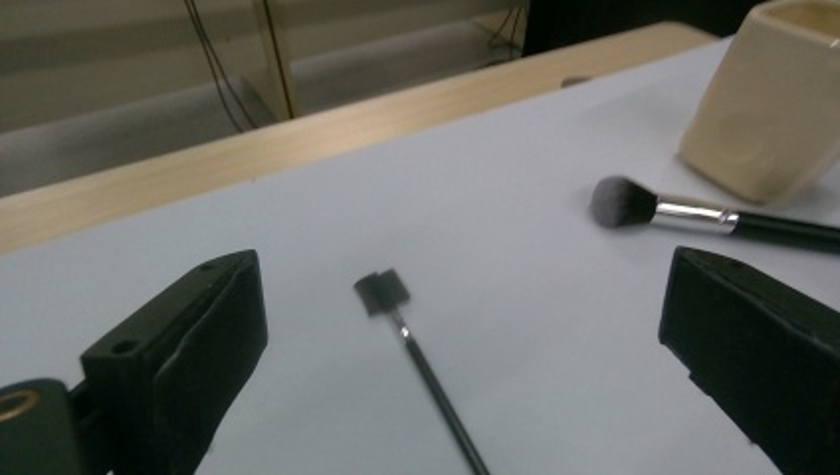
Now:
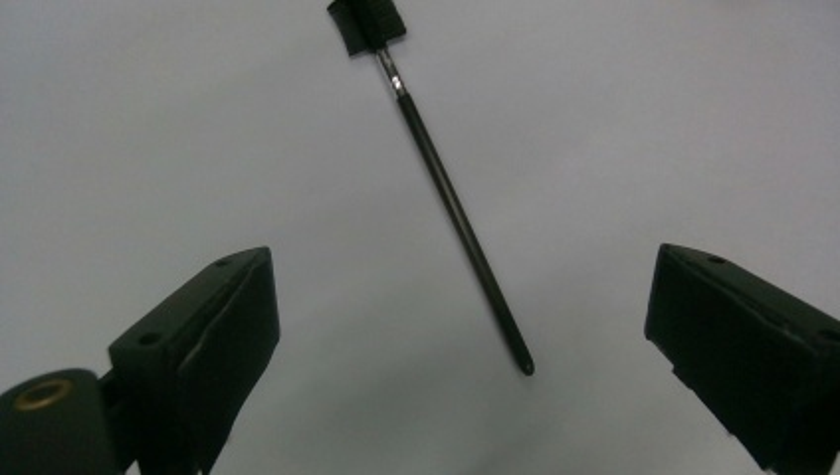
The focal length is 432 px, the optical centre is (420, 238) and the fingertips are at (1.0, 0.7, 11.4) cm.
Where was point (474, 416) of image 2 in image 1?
out of view
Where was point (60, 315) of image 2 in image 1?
out of view
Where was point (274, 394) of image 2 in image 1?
out of view
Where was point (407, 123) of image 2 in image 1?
[413, 360]
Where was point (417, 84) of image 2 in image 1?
[420, 331]
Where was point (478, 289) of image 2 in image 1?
out of view
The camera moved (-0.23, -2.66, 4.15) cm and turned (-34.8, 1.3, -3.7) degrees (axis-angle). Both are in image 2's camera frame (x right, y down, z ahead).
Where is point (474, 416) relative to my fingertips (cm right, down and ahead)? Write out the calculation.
Match in image 1: out of view, so can't triangulate
Depth ≈ 15.7 cm
Right of the camera = (x - centre x) · depth / focal length = (474 - 420) · 15.7 / 432 = 2.0 cm
Down from the camera = (y - centre y) · depth / focal length = (416 - 238) · 15.7 / 432 = 6.5 cm
From the fingertips = (right, down, depth) - fingertips = (2.0, 6.5, 15.7) - (1.0, 0.7, 11.4) = (1.0, 5.8, 4.3) cm
Is that point where the fingertips would close? no
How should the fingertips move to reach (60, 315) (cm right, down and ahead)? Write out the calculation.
Match in image 1: out of view, so can't triangulate
Depth ≈ 15.2 cm
Right of the camera ≈ -12.8 cm
Down from the camera ≈ 2.8 cm
From the fingertips = (right, down, depth) - fingertips = (-12.8, 2.8, 15.2) - (1.0, 0.7, 11.4) = (-13.8, 2.1, 3.8) cm
Is that point where the fingertips would close? no
